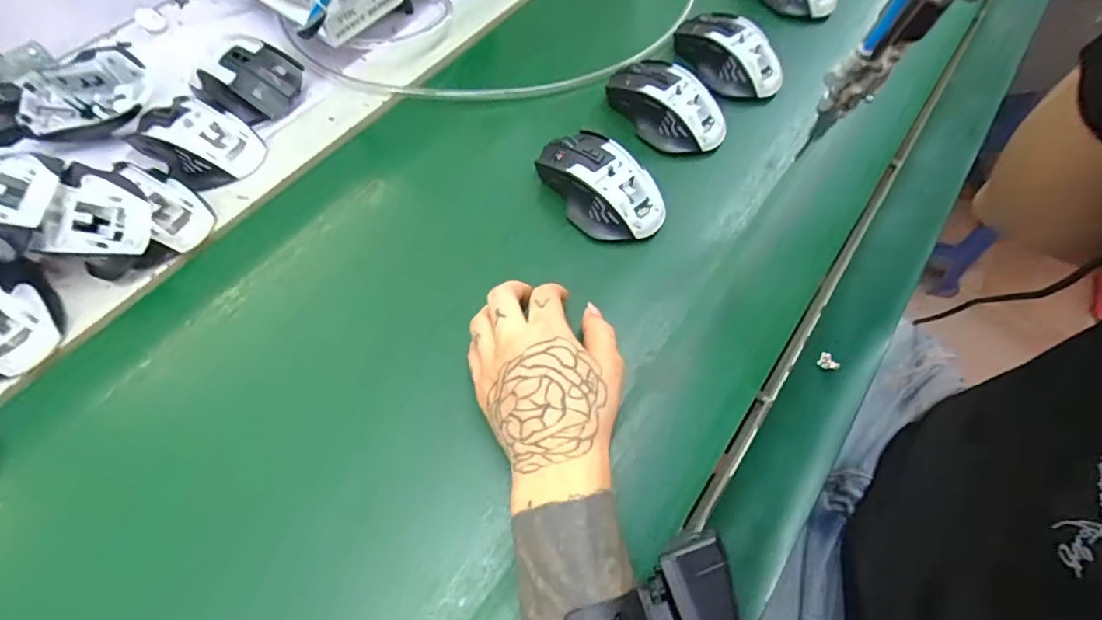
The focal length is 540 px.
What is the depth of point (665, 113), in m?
0.465
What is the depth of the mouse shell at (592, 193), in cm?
43.4
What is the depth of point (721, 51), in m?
0.502
